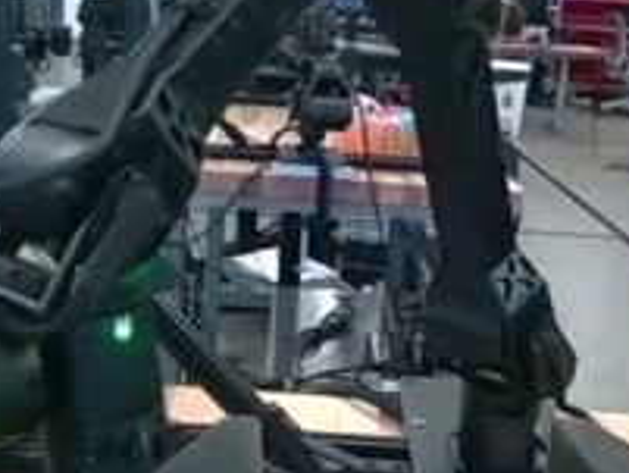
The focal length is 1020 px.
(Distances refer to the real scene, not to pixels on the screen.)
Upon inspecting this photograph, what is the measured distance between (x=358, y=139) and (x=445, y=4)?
5.079ft

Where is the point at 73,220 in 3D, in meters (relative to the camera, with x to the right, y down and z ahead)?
(-0.095, -0.006, 0.406)

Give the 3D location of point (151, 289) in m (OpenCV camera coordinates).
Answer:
(-0.068, 0.023, 0.427)

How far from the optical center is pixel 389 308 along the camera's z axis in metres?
3.026

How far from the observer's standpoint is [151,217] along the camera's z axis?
0.411 metres

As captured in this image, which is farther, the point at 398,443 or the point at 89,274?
the point at 398,443

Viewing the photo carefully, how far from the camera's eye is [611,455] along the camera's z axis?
0.094m

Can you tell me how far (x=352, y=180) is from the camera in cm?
191.3

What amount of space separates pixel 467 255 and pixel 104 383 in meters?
0.317

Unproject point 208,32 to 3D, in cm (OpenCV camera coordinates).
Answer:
(-4.5, -8.5, 43.4)

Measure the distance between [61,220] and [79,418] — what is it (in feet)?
0.265

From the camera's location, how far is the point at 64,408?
1.353ft

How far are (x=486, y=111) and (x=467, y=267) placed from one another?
0.367 feet

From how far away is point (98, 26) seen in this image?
2674 mm

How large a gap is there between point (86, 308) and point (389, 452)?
15.87 inches

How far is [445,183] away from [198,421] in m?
0.286

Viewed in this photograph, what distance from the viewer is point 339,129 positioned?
6.742 ft

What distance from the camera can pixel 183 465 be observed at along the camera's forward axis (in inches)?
3.61

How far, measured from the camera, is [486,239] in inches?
26.01
